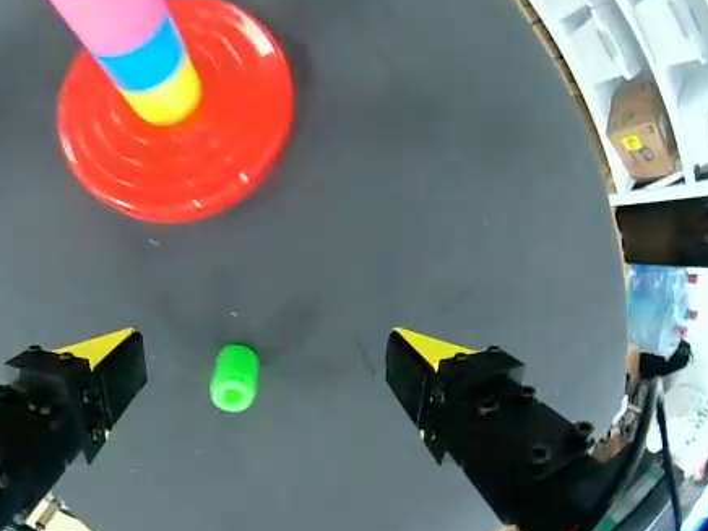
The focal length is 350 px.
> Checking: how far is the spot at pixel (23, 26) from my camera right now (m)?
Looks like 0.140 m.
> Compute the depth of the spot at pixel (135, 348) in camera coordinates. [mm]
About 87 mm.
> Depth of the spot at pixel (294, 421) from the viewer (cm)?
Depth: 24.5 cm.
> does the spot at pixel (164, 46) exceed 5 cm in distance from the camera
Yes
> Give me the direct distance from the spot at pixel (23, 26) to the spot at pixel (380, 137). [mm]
Best guess: 350 mm.
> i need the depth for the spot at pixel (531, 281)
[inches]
11.7 in from the camera.
